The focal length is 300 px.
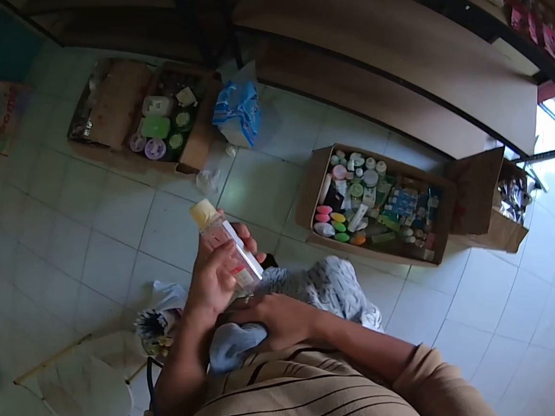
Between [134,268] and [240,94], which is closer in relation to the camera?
[240,94]

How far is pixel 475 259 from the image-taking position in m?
1.175

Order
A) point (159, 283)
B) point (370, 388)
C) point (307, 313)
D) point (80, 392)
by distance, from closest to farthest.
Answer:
point (370, 388)
point (307, 313)
point (80, 392)
point (159, 283)

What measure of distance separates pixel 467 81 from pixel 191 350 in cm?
111.9

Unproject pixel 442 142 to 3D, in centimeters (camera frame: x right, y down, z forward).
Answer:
(72.2, -30.6, 113.3)

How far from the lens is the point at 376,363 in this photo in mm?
321

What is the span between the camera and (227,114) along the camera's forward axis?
2.916 feet

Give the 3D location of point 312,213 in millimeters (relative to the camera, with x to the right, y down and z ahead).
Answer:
(123, 20, 1025)

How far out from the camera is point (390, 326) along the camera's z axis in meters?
1.144

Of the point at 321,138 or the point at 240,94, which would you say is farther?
the point at 321,138

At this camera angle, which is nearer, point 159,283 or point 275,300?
point 275,300

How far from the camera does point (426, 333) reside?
1141 mm

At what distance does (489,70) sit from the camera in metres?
0.808

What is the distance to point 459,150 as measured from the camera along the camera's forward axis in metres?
1.178

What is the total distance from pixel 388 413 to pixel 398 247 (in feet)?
3.333

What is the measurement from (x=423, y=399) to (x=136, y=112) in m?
1.167

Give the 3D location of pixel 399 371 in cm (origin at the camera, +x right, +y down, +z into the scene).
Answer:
(15.7, 20.7, 31.0)

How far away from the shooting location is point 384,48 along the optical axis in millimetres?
856

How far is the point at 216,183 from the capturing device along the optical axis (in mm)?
1234

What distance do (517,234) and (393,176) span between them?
0.573 meters

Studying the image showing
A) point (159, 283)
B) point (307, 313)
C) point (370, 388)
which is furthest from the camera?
point (159, 283)

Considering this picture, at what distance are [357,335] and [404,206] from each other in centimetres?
86.5

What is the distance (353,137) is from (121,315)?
1367mm
